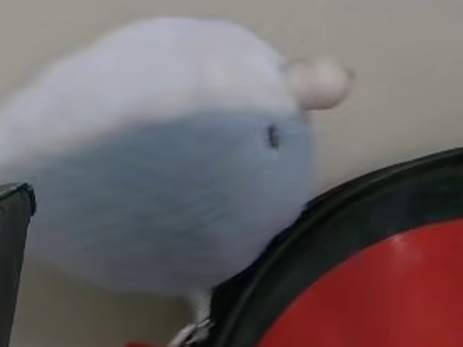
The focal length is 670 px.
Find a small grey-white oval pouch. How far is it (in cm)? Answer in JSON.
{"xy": [156, 148], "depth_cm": 14.4}
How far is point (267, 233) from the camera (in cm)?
15.9
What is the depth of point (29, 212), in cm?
10.5
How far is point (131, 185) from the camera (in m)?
0.148
